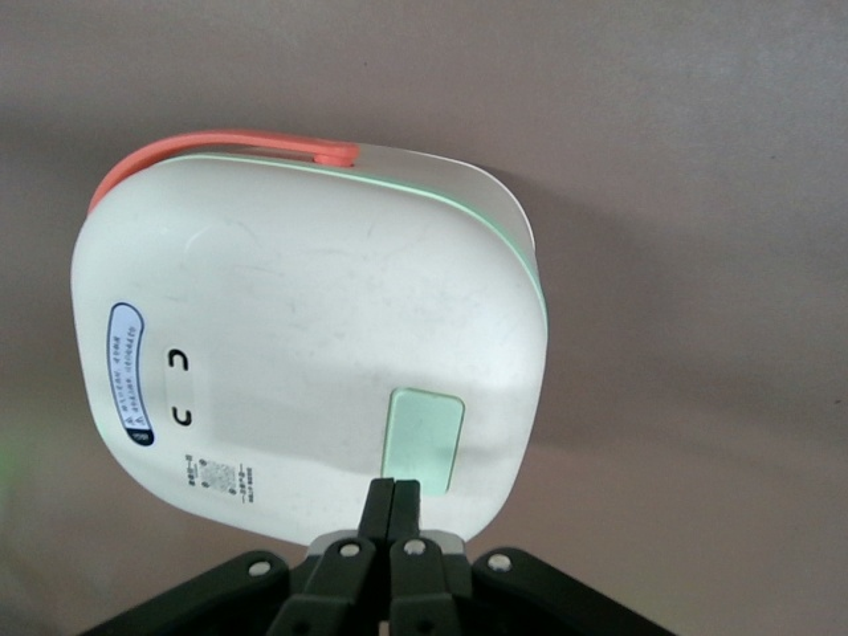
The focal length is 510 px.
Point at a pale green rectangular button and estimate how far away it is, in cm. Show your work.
Pixel: (425, 420)
Edge pixels: (386, 434), (456, 448)
Size in the image = sqrt((456 - 386)^2 + (448 - 434)^2) = 71 px
Physical size ≈ 2.7 cm
Distance from the camera = focal length * physical size / size in the image = 510 * 2.7 / 71 = 19.4 cm
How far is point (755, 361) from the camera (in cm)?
33.4
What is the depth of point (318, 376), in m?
0.183
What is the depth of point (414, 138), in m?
0.319
